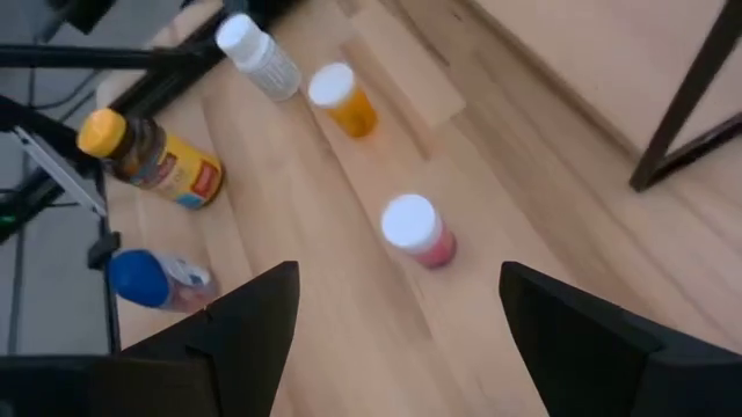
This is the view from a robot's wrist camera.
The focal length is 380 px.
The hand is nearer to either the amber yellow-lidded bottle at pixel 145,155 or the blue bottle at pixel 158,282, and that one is the blue bottle.
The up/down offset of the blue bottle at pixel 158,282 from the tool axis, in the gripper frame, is 0.12 m down.
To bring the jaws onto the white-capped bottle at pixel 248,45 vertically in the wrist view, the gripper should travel 0.08 m up.
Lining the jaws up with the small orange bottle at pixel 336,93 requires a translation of 0.04 m to the left and 0.04 m up.
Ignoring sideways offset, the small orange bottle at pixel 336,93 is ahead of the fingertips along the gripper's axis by 0.26 m.
